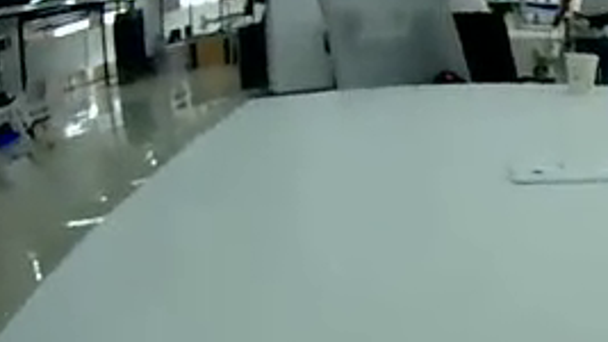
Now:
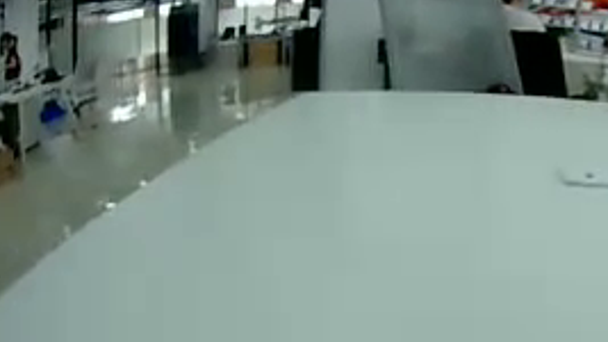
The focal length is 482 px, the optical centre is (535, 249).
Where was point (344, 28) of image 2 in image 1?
[290, 21]
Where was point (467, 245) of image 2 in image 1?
[425, 258]
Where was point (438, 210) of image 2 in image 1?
[393, 222]
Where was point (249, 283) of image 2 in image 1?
[215, 323]
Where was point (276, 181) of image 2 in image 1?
[230, 203]
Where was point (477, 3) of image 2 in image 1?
out of view
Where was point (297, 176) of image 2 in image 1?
[250, 195]
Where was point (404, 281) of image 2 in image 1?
[365, 305]
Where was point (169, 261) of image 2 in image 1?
[135, 304]
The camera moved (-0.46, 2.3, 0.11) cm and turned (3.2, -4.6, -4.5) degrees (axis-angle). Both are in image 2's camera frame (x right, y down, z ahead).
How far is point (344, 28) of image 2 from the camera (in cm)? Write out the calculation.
In image 1: (290, 21)
Lens distortion: too large to triangulate
Estimated depth ≈ 343.6 cm
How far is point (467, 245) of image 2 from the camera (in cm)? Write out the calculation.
In image 1: (425, 258)
Lens distortion: small
Corrected for the turn = (425, 258) rotated by (-3.2, 4.6, 4.5) degrees = (463, 278)
Disparity in y = 278 - 245 = 33 px
Pixels from centre = 278 - 249 = 29 px
Depth = (focal length · move down - pixels from centre · move ahead) / disparity = (482 · 2.3 - 29 · 0.11) / 33 = (1108.6 - 3.19) / 33 = 1105.41 / 33 = 33.5 cm
